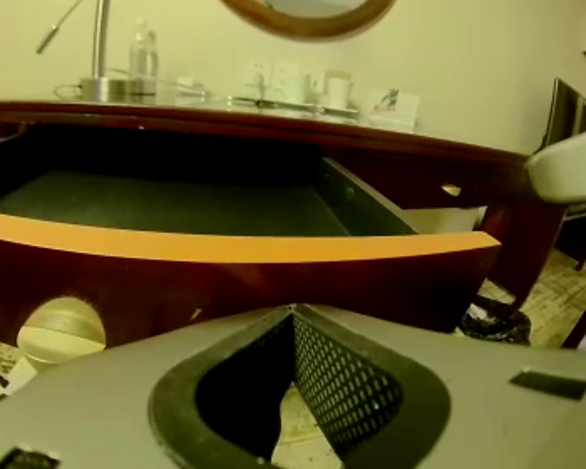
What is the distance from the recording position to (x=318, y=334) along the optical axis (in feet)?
0.32

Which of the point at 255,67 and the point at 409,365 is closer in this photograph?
the point at 409,365

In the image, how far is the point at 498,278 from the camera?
1207 mm

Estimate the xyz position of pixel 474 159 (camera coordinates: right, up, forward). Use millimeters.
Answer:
(340, 124, 403)

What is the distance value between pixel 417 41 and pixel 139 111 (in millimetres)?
1048

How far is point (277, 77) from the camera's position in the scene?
2.409ft

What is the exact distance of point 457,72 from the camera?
855 mm

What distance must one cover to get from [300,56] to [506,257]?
1.40m

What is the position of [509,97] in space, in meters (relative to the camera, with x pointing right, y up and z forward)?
(1.157, 0.651, 0.974)

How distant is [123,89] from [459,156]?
670mm

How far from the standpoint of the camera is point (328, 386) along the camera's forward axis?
0.09m

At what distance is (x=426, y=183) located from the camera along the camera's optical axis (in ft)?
1.36

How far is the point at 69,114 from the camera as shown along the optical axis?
21.9cm

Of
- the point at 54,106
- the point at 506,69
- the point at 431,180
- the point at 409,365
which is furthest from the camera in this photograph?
the point at 506,69

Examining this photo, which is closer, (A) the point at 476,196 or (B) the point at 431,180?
(B) the point at 431,180

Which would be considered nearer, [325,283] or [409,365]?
[409,365]

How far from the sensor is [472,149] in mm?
391

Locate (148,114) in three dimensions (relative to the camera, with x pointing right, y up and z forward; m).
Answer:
(-0.170, 0.134, 0.247)

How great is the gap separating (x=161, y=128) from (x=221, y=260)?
23.9 cm

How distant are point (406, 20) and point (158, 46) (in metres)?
0.92

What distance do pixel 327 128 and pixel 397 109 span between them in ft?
2.12

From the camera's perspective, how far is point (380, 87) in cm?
82.7

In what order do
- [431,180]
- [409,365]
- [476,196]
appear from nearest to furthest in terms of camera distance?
[409,365]
[431,180]
[476,196]
